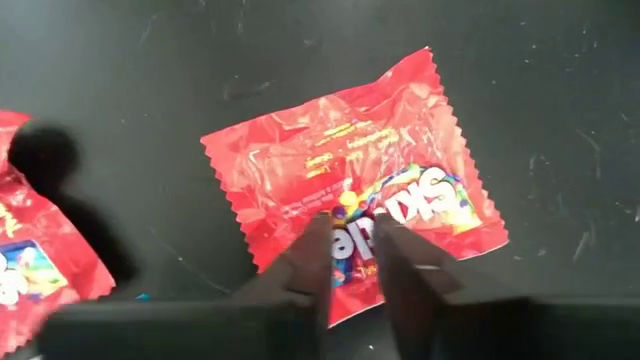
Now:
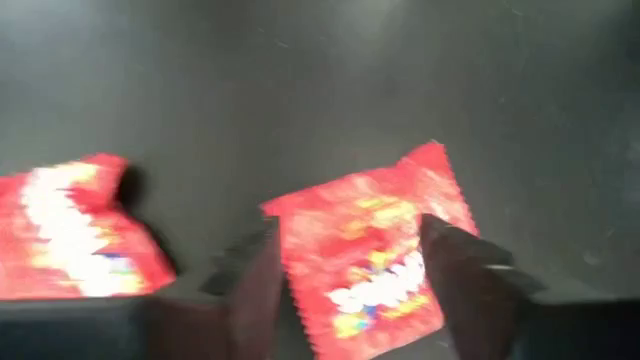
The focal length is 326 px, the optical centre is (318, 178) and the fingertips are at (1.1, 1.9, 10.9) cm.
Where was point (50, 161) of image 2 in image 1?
out of view
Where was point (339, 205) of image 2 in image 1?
[300, 135]
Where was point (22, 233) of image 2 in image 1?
out of view
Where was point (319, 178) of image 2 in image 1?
[278, 107]
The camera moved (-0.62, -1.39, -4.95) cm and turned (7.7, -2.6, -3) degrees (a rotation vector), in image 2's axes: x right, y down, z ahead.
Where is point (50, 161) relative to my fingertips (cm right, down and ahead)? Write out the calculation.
Same point in image 1: out of view, so can't triangulate
Depth by eye ≈ 14.8 cm
Right of the camera = (x - centre x) · depth / focal length = (50 - 318) · 14.8 / 326 = -12.2 cm
Down from the camera = (y - centre y) · depth / focal length = (161 - 178) · 14.8 / 326 = -0.8 cm
From the fingertips = (right, down, depth) - fingertips = (-12.2, -0.8, 14.8) - (1.1, 1.9, 10.9) = (-13.3, -2.7, 3.9) cm
Would closing now pinch that exact spot? no
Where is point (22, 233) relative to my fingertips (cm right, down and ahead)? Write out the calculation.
Same point in image 1: out of view, so can't triangulate
Depth by eye ≈ 12.9 cm
Right of the camera ≈ -11.9 cm
Down from the camera ≈ 2.2 cm
From the fingertips = (right, down, depth) - fingertips = (-11.9, 2.2, 12.9) - (1.1, 1.9, 10.9) = (-13.0, 0.3, 2.0) cm
Would closing now pinch that exact spot? no
